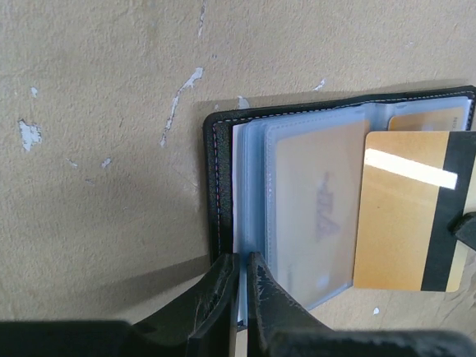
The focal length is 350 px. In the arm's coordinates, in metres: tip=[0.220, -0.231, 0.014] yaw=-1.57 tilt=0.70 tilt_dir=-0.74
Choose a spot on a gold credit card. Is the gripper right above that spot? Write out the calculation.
Gold credit card: at (426, 166)
Where the gripper would land: (234, 252)
Error right in the image ≈ 0.083 m
Error up in the image ≈ 0.035 m
Image right, in the arm's axes = (cos(yaw), sin(yaw)) = (cos(-1.57), sin(-1.57)) = (0.001, -1.000)
Image up, in the arm's axes = (-sin(yaw), cos(yaw)) = (1.000, 0.001)
Move = error right · image right + error up · image up = 0.083 · (0.001, -1.000) + 0.035 · (1.000, 0.001) = (0.035, -0.083) m
Target = tip + move = (0.220, -0.231) + (0.035, -0.083) = (0.255, -0.314) m
Distance to move = √(0.035² + (-0.083)²) = 0.090 m
Lined up (within 0.02 m)? 0.090 ≥ 0.02, so no
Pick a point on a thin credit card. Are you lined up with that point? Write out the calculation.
Thin credit card: at (317, 176)
Where the gripper would land: (234, 252)
Error right in the image ≈ 0.034 m
Error up in the image ≈ 0.033 m
Image right, in the arm's axes = (cos(yaw), sin(yaw)) = (cos(-1.57), sin(-1.57)) = (0.001, -1.000)
Image up, in the arm's axes = (-sin(yaw), cos(yaw)) = (1.000, 0.001)
Move = error right · image right + error up · image up = 0.034 · (0.001, -1.000) + 0.033 · (1.000, 0.001) = (0.033, -0.034) m
Target = tip + move = (0.220, -0.231) + (0.033, -0.034) = (0.253, -0.265) m
Distance to move = √(0.033² + (-0.034)²) = 0.047 m
Lined up (within 0.02 m)? 0.047 ≥ 0.02, so no
